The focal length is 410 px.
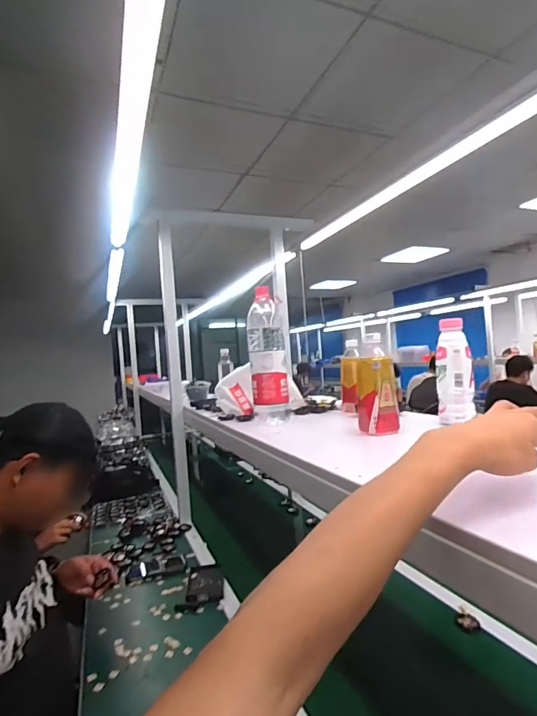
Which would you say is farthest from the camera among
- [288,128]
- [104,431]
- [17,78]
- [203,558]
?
[104,431]

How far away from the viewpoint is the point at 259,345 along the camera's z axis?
928 mm

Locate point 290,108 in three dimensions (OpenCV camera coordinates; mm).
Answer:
(105, -1189, 1945)

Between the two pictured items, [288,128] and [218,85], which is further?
[288,128]

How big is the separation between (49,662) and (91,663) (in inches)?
3.14

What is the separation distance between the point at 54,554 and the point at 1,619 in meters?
0.70

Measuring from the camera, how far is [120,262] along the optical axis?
1.76 metres

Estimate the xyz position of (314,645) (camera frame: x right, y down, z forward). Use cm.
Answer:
(2.8, 17.1, 24.3)

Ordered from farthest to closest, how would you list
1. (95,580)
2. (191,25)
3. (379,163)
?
(379,163)
(191,25)
(95,580)

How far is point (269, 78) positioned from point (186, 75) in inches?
14.95

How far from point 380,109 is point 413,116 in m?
0.17

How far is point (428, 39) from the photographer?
5.822 feet

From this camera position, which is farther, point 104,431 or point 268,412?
point 104,431

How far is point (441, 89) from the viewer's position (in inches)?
75.36

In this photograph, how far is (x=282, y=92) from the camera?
187.2cm

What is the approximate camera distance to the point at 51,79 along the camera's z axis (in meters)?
0.41

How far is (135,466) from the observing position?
181.5cm

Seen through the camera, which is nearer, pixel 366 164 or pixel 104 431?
pixel 366 164

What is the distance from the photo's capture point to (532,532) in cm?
33.7

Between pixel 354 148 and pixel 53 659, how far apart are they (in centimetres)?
239.1

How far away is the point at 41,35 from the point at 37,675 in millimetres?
950

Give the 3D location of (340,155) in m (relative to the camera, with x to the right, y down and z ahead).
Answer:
(0.397, -1.116, 2.251)

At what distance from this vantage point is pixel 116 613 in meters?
0.94
